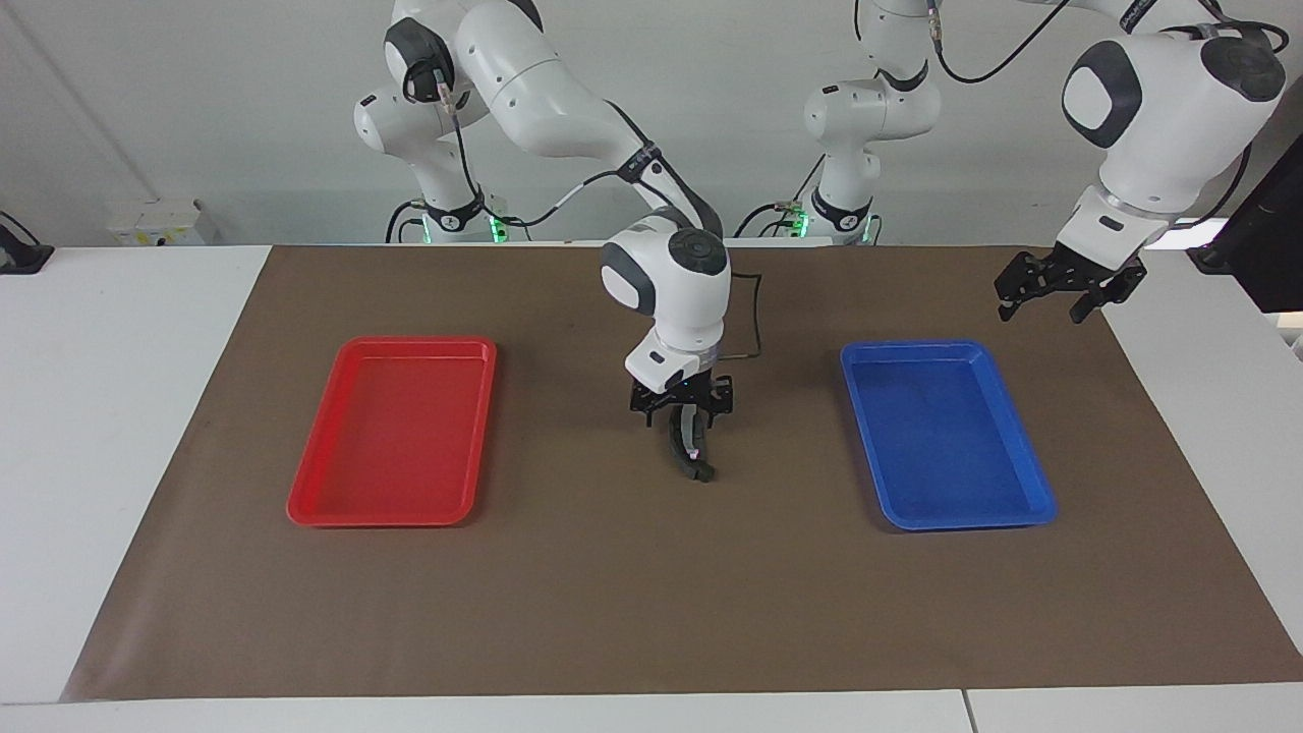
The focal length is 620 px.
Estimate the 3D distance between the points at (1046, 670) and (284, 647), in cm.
98.7
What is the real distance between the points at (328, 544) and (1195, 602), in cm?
121.6
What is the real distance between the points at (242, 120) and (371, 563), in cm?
140.2
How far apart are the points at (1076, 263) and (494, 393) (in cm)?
81.9
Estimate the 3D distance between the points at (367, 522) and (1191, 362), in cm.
140.2
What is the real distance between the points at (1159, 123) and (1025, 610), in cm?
62.5
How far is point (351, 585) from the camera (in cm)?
85.6
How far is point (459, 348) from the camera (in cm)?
107.4
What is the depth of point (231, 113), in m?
1.632
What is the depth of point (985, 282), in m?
1.209
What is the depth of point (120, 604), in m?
0.832
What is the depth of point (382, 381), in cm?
104.5
